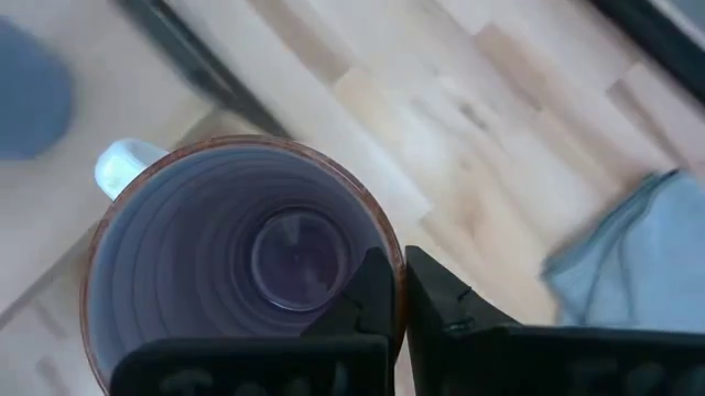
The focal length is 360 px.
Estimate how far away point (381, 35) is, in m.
0.336
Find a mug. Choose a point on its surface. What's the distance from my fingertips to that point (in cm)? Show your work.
Where the fingertips would meet: pixel (387, 261), depth: about 10.9 cm
Mug: pixel (240, 226), depth: about 14.7 cm
Forward = object depth - fingertip depth = 14.7 - 10.9 = 3.8 cm
Right of the fingertips: about -5.7 cm
Down from the fingertips: about -0.8 cm
Total distance = sqrt(forward^2 + right^2 + down^2) = sqrt(3.8^2 + (-5.7)^2 + (-0.8)^2) = 6.9 cm
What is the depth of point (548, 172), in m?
0.314
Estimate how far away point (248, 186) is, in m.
0.133
